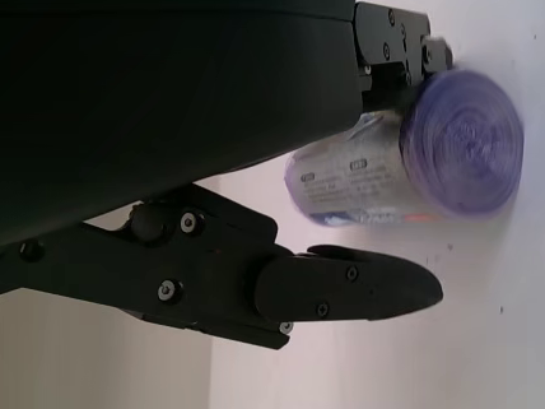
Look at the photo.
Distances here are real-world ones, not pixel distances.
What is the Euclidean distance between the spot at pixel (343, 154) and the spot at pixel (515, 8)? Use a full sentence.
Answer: The distance of the spot at pixel (343, 154) from the spot at pixel (515, 8) is about 9 centimeters.
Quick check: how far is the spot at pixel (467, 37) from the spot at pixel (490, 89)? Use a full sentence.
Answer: distance from the spot at pixel (467, 37) to the spot at pixel (490, 89) is roughly 5 centimeters
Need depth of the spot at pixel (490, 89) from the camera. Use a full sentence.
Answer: By my estimate, the spot at pixel (490, 89) is 16 centimeters from the camera.
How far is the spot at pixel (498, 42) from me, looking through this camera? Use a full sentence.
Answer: Looking through the camera, the spot at pixel (498, 42) is about 19 centimeters away.
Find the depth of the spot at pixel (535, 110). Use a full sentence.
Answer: The camera depth at the spot at pixel (535, 110) is 17 centimeters.
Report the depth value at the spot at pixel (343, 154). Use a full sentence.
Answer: The spot at pixel (343, 154) has a depth from the camera of 18 centimeters.
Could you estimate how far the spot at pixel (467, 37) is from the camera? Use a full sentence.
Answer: By my estimate, the spot at pixel (467, 37) is 20 centimeters from the camera.
